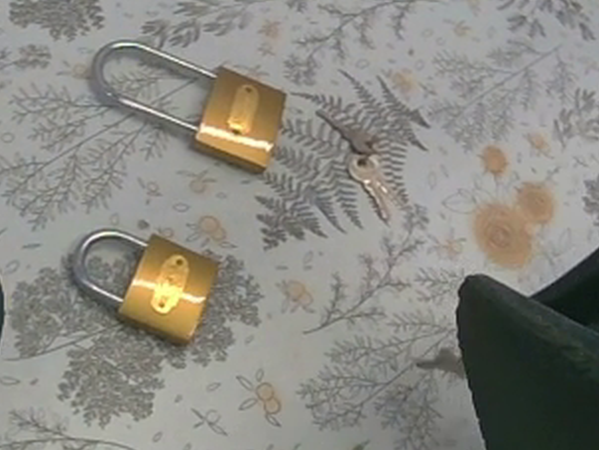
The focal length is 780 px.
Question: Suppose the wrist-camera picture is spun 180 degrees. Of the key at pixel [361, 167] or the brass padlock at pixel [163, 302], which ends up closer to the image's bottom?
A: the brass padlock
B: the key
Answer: B

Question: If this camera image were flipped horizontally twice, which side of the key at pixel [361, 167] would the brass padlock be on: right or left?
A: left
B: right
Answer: A

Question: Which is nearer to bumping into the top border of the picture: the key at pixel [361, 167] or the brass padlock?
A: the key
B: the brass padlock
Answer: A

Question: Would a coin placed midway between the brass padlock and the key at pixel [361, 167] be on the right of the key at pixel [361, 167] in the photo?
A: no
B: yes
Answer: A

